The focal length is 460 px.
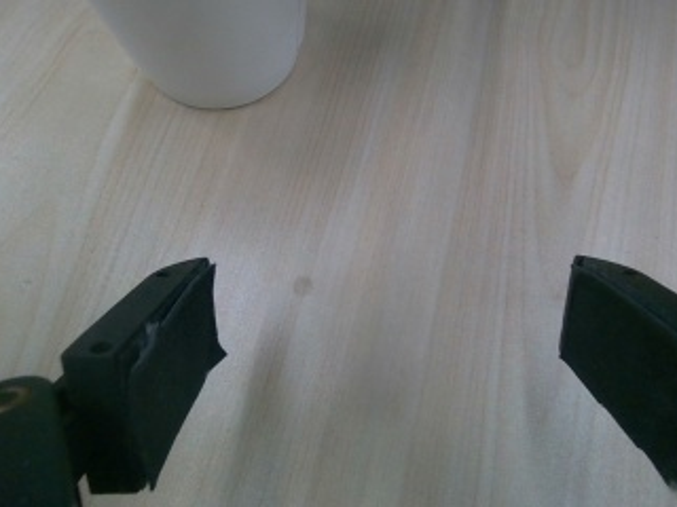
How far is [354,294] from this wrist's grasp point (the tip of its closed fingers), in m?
0.034

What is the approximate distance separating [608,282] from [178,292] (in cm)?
7.7

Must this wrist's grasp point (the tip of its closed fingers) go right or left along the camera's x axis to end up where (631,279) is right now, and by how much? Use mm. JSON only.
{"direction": "right", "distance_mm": 41}

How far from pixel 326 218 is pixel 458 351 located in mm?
60

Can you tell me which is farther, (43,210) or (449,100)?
(449,100)

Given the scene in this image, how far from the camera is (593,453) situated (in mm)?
134

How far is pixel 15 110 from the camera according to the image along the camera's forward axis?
161mm

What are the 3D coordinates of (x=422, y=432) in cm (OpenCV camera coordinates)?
(2.4, 5.2, 13.4)

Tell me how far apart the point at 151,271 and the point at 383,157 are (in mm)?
87

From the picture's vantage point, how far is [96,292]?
14.3 cm

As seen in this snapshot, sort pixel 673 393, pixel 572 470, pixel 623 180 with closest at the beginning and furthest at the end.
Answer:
pixel 673 393 → pixel 572 470 → pixel 623 180

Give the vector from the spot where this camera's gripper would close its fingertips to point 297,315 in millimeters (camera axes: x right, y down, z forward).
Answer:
(-24, 12, 30)

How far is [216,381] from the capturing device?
0.446 ft

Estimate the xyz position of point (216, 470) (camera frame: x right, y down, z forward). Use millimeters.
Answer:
(-34, 61, 129)

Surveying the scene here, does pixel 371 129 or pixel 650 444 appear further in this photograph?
pixel 371 129

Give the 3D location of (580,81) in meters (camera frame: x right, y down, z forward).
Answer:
(0.094, -0.067, 0.176)

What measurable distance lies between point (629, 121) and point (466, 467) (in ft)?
0.458

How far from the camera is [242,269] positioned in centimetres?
14.7

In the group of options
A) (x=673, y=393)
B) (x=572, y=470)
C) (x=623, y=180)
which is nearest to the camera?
(x=673, y=393)

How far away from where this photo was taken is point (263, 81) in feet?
0.524

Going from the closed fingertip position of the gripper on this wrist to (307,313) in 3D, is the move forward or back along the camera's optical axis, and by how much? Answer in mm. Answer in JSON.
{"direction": "forward", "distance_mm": 30}

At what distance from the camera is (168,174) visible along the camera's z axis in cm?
15.6

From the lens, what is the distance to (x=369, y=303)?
0.145 meters

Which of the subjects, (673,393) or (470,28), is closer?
(673,393)

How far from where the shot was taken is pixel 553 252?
6.03 inches

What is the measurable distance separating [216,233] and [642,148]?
0.156 m

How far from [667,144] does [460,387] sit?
0.400 feet
